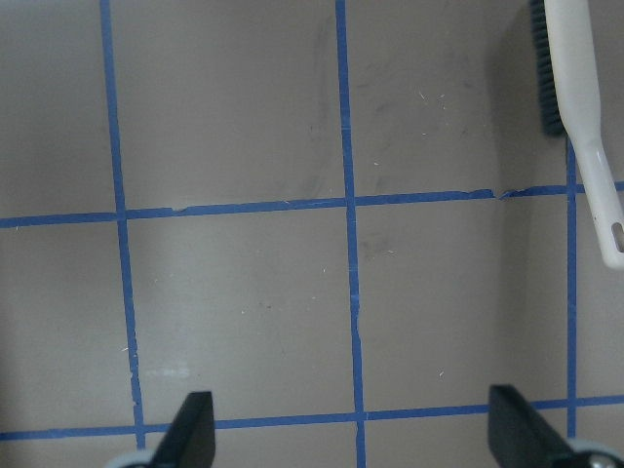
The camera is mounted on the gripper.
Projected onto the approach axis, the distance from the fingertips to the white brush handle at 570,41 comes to 28 cm.
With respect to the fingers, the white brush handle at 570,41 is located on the right.
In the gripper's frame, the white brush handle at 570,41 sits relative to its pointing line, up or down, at 21 cm up.
